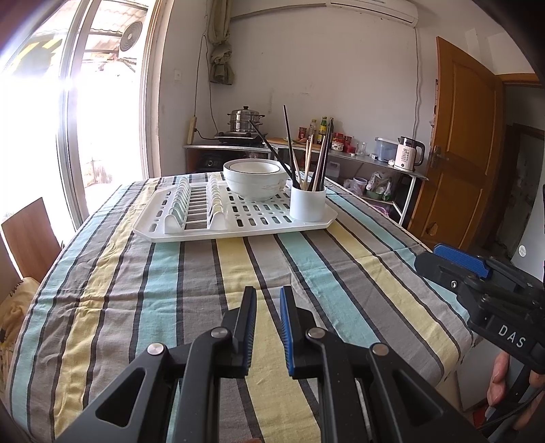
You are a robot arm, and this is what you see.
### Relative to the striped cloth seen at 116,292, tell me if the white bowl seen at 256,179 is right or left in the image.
Right.

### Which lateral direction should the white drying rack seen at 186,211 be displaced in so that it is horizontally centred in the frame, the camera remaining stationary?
Right.

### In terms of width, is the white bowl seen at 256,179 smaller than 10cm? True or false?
False.

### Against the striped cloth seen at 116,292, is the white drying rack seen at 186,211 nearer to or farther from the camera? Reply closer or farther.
Farther.

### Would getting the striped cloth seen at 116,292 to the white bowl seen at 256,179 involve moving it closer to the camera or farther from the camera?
Farther.

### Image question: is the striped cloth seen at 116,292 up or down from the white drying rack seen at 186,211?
Down.

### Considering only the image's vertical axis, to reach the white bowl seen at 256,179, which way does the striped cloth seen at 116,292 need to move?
Up.

